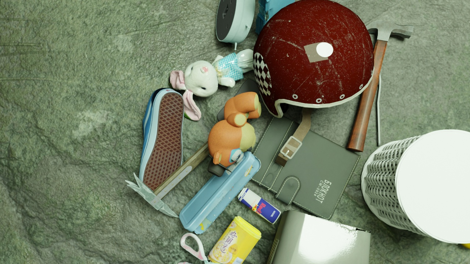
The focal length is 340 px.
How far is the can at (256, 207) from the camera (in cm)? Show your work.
Opposite edges: (240, 192), (278, 218)
Physical size across the view ~ 9.9 cm
Size in pixels = sqrt((278 - 240)**2 + (218 - 192)**2) = 46 px
Depth = focal length * physical size / size in pixels = 340 * 9.9 / 46 = 73.2 cm
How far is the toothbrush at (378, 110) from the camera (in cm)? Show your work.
Opposite edges: (378, 76), (378, 146)
Physical size across the view ~ 15.5 cm
Size in pixels = 146 - 76 = 70 px
Depth = focal length * physical size / size in pixels = 340 * 15.5 / 70 = 75.3 cm
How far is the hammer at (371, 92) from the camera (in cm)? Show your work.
Opposite edges: (398, 24), (347, 148)
Physical size across the view ~ 29.2 cm
Size in pixels = sqrt((398 - 347)**2 + (148 - 24)**2) = 134 px
Depth = focal length * physical size / size in pixels = 340 * 29.2 / 134 = 74.1 cm
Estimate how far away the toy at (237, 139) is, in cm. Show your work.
Opposite edges: (256, 93), (212, 173)
Physical size across the view ~ 18.2 cm
Size in pixels = sqrt((256 - 212)**2 + (173 - 93)**2) = 91 px
Depth = focal length * physical size / size in pixels = 340 * 18.2 / 91 = 68.0 cm
